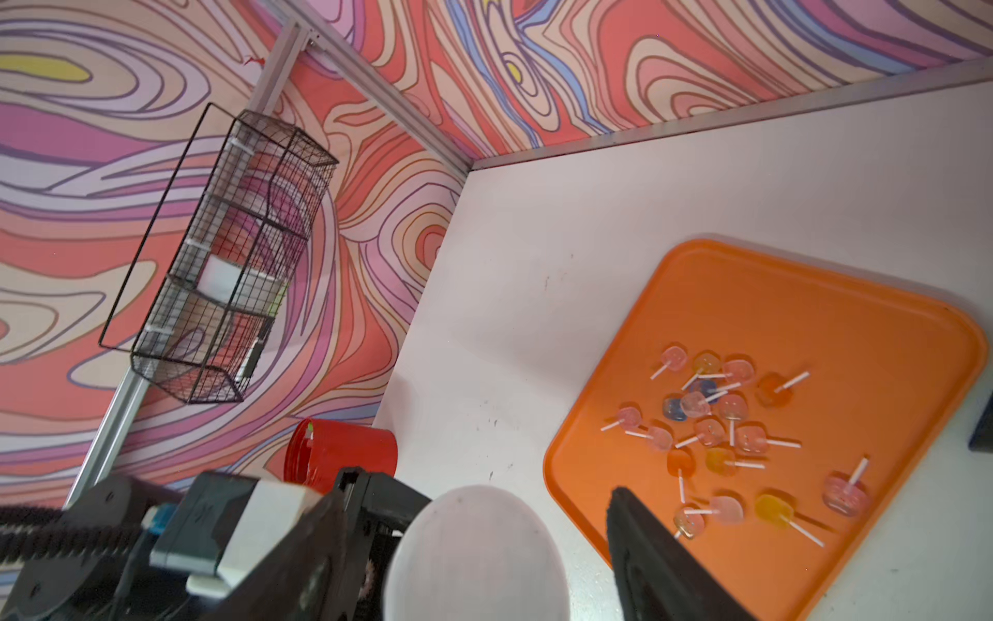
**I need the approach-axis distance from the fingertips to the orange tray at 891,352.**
Roughly 161 millimetres

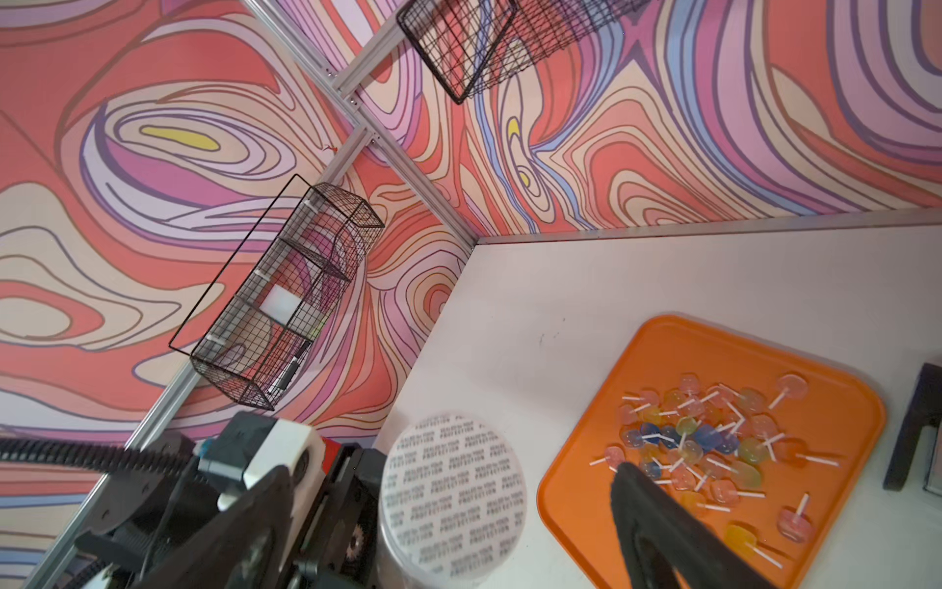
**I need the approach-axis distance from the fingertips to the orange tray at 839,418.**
Roughly 169 millimetres

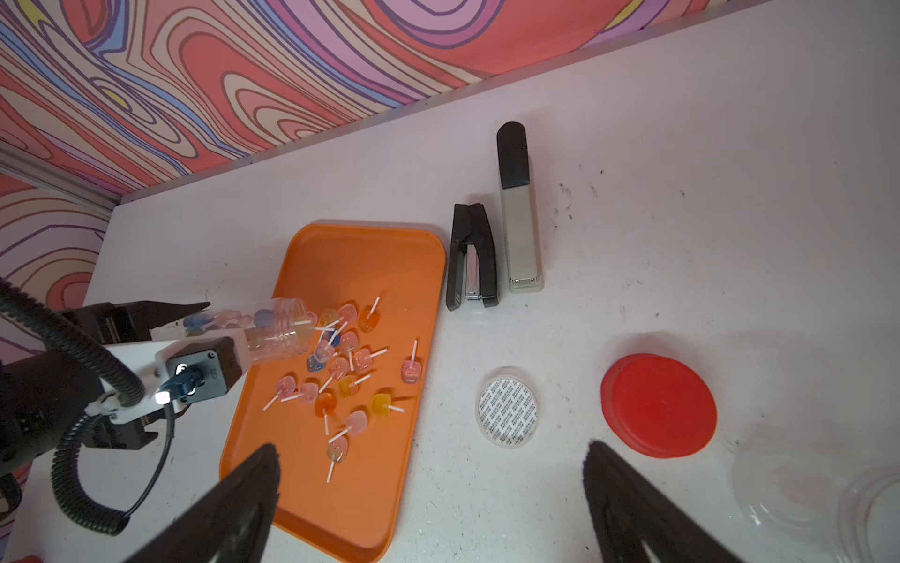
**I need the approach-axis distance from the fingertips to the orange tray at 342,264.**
Roughly 295 millimetres

